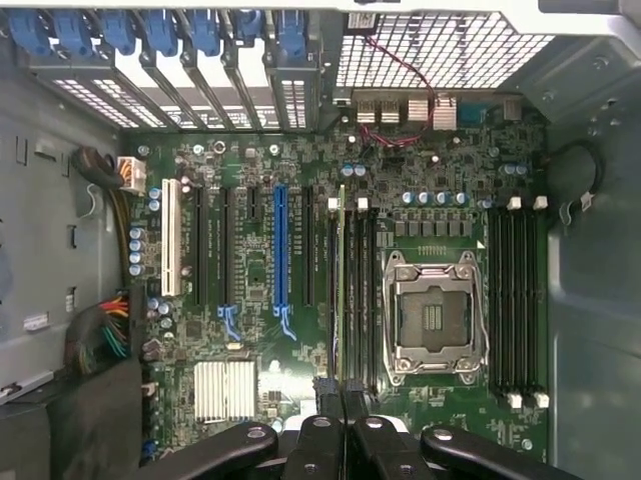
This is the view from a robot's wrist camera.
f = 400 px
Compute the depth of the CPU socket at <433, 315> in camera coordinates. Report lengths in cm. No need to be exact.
30 cm from the camera.
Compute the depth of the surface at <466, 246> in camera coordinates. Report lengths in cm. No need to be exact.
31 cm from the camera.
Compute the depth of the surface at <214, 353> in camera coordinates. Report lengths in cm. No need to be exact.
30 cm from the camera.
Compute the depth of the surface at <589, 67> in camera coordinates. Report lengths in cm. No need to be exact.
20 cm from the camera.
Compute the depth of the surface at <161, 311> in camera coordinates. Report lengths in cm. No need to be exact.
30 cm from the camera.
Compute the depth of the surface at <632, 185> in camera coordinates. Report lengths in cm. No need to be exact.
23 cm from the camera.
